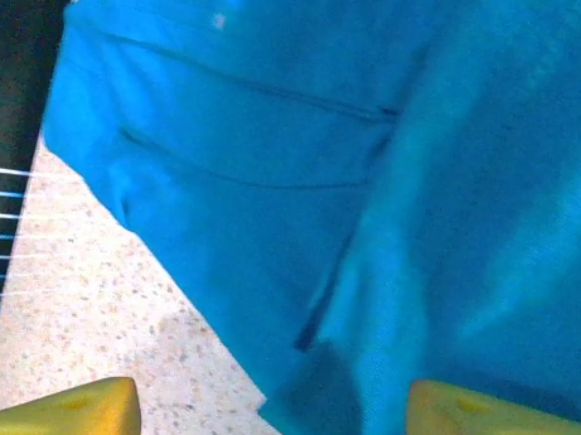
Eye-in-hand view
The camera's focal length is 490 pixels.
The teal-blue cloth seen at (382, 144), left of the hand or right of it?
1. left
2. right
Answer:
2
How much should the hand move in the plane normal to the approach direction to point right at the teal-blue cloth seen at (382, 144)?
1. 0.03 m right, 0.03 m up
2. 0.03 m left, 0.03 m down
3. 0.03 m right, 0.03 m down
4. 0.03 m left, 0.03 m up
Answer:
1
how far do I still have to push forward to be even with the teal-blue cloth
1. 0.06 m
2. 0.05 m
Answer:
1
